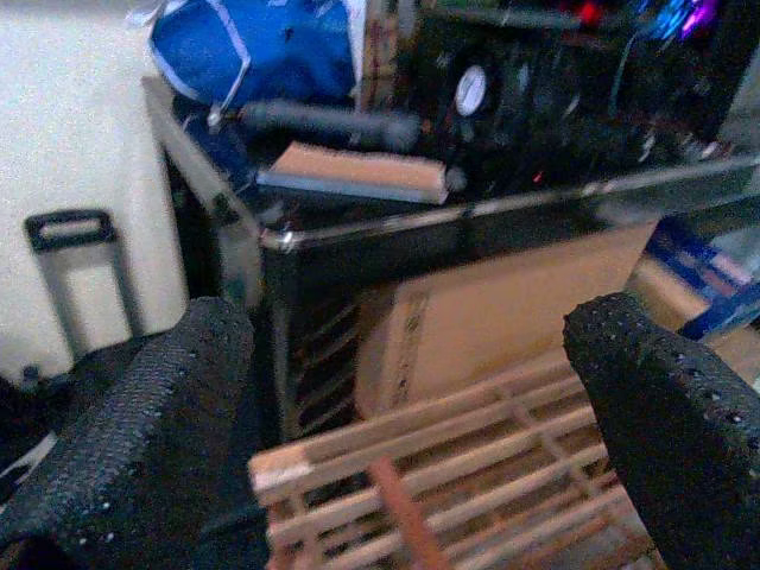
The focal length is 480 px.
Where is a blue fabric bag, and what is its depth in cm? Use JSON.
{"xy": [226, 52], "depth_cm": 61.1}
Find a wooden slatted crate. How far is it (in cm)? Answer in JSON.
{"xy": [505, 444], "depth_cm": 48.2}
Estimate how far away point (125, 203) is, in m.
0.98
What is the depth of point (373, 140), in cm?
51.6
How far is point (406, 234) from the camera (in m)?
0.40
